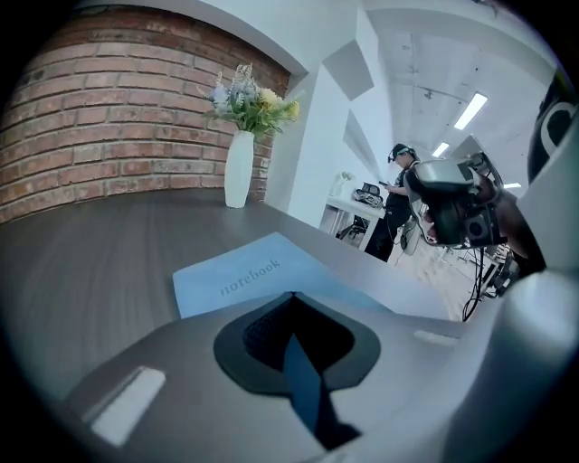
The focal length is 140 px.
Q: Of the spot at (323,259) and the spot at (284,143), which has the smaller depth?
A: the spot at (323,259)
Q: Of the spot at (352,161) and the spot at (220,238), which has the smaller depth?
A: the spot at (220,238)
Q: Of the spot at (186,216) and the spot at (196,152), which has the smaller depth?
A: the spot at (186,216)
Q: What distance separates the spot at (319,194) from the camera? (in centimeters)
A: 89.7 centimeters
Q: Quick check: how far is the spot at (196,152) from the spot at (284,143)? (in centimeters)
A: 41.5 centimeters
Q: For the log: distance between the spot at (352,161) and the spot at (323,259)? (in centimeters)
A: 188.1 centimeters
